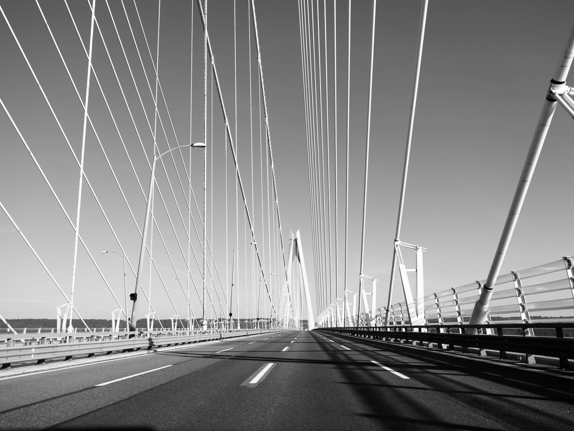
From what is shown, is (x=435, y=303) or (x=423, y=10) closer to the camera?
(x=423, y=10)

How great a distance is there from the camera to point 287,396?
5455 millimetres

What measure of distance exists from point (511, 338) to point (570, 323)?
157 cm

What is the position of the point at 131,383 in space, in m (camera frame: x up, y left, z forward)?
(-2.82, 2.61, 7.00)

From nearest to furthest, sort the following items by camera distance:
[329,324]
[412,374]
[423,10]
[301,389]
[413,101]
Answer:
1. [301,389]
2. [412,374]
3. [423,10]
4. [413,101]
5. [329,324]

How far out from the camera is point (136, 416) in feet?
14.8

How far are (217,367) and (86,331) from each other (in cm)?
2614

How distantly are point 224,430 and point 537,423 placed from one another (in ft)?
9.62

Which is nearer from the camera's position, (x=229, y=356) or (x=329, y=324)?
(x=229, y=356)

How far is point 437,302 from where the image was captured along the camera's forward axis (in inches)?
556

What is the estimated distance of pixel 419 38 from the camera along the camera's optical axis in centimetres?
1154

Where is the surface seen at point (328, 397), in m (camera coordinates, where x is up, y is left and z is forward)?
(-2.36, -0.54, 5.34)

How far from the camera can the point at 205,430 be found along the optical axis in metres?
3.92

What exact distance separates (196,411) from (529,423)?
3452 millimetres

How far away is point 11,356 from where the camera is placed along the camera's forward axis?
30.4ft

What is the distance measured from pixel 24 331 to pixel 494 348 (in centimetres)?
2810

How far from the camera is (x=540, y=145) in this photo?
799cm

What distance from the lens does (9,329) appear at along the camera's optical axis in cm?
1527

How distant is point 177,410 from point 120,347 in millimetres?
11034

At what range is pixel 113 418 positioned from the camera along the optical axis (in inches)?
174

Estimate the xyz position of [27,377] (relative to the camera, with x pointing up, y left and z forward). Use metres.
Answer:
(-3.15, 5.04, 8.14)

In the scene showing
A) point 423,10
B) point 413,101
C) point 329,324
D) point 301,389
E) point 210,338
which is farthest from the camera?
point 329,324

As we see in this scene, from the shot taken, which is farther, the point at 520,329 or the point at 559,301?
the point at 520,329
